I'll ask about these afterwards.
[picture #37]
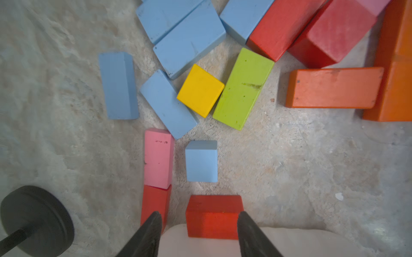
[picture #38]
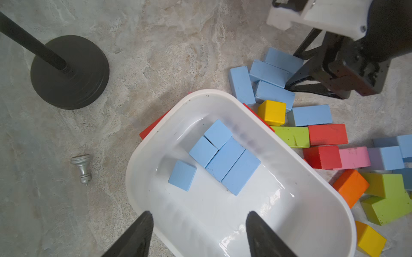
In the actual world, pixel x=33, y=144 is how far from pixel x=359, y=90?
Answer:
About 44 cm.
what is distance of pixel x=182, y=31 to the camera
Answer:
It's 25 cm away.
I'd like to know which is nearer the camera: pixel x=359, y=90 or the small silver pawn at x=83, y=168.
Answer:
Pixel x=359, y=90 is closest.
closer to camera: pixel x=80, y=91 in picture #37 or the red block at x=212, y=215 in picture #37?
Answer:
The red block at x=212, y=215 in picture #37.
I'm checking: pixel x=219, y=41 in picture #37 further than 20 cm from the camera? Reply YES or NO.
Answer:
NO.
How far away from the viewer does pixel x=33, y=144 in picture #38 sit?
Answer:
Roughly 21 cm.
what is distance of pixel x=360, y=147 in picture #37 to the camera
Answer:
I'd say 13 cm.
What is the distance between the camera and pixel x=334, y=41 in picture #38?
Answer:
It's roughly 16 cm from the lens.
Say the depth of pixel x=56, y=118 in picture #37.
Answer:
About 17 cm from the camera.
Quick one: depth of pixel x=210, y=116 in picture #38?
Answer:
That's 22 cm.
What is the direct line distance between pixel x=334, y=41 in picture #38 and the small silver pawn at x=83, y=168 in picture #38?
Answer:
~35 cm
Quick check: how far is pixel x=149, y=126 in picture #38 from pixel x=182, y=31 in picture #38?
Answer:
The distance is about 17 cm.
